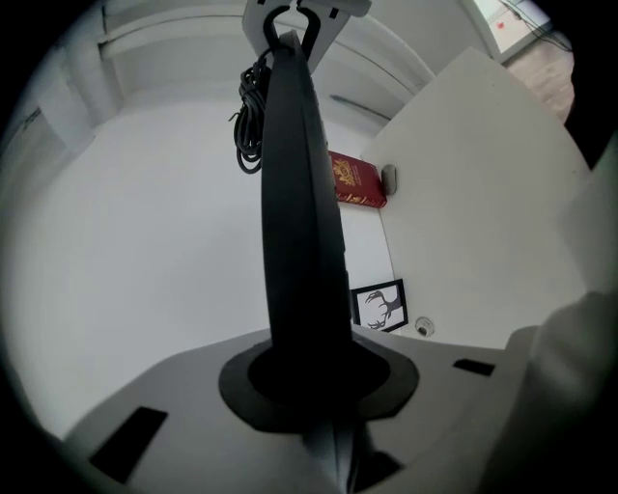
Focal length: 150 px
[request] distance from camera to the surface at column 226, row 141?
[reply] approximately 14.4 in
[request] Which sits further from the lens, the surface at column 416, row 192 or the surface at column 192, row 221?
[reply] the surface at column 416, row 192
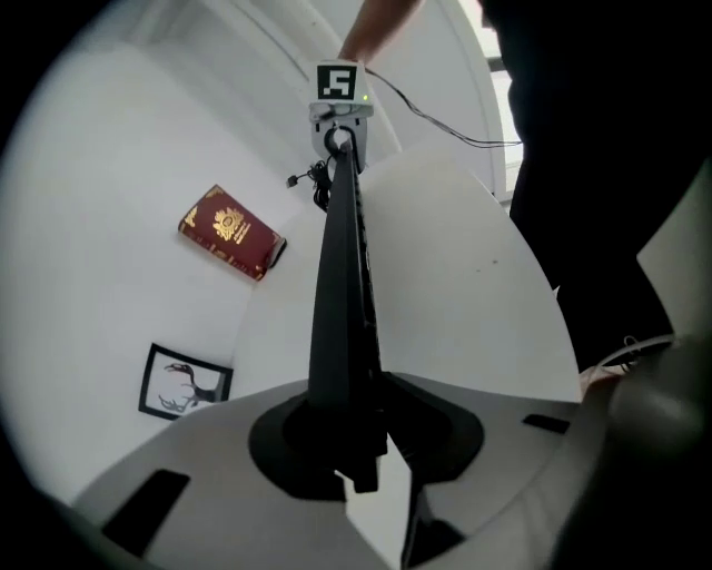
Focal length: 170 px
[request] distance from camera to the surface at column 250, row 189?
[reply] approximately 21.0 in
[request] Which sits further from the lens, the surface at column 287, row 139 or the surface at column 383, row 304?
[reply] the surface at column 287, row 139
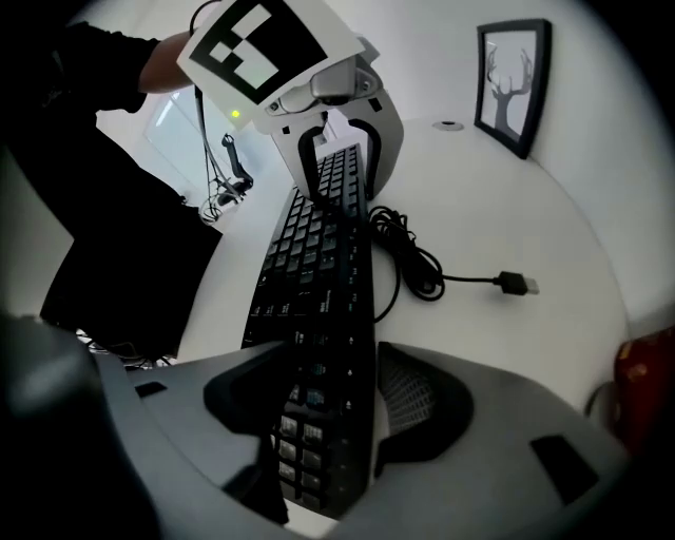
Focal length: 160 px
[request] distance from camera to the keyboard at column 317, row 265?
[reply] approximately 4.7 in
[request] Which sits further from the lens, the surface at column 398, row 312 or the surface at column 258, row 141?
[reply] the surface at column 258, row 141
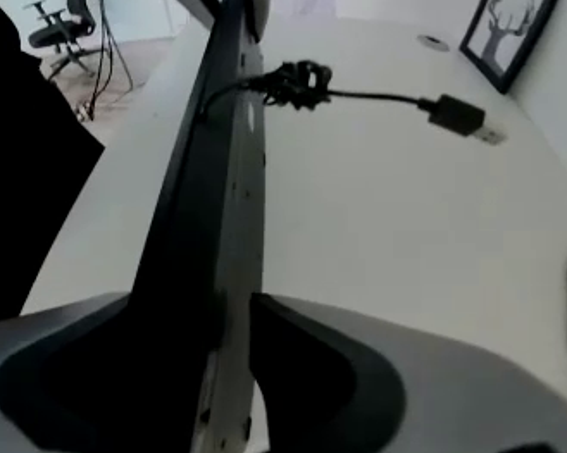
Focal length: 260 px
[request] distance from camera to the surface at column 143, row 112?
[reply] approximately 10.5 in
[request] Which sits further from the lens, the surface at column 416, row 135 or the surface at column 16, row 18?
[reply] the surface at column 16, row 18
